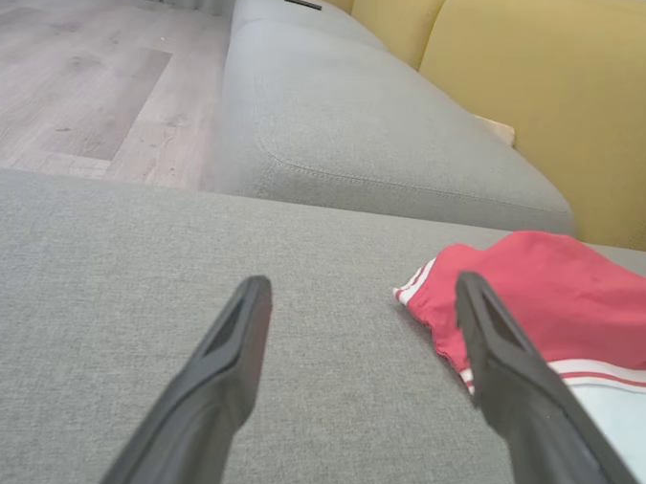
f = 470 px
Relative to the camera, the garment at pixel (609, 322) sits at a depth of 281 mm.
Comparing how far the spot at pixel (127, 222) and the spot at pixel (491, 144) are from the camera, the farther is the spot at pixel (491, 144).
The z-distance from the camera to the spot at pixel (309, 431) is 218 mm.
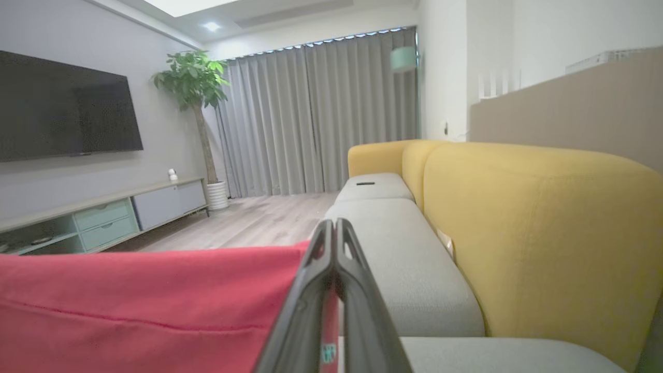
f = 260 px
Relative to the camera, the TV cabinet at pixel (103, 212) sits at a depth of 1908 mm.
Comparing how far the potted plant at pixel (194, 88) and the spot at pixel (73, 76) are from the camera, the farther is the potted plant at pixel (194, 88).
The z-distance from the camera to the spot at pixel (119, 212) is 2030 mm.
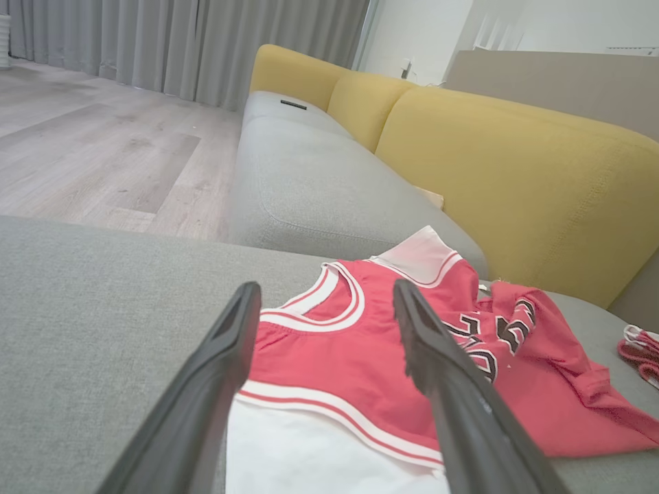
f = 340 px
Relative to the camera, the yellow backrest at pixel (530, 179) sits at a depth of 770 mm.
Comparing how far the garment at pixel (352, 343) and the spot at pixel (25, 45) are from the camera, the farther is the spot at pixel (25, 45).
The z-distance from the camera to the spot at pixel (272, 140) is 1060 mm.
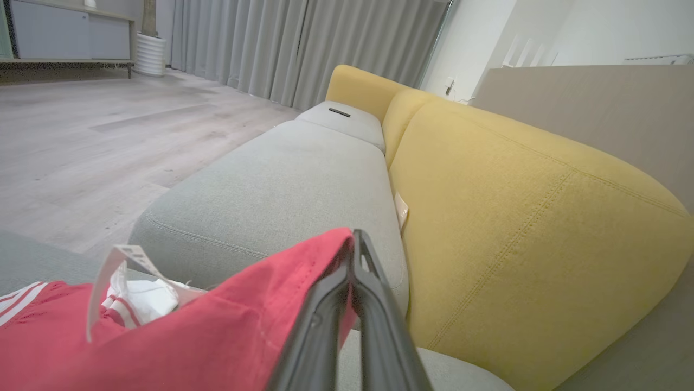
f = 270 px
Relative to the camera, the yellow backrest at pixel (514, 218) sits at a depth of 381 mm.
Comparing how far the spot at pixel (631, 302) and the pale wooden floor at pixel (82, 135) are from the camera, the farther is the pale wooden floor at pixel (82, 135).
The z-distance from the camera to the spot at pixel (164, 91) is 2324 mm.
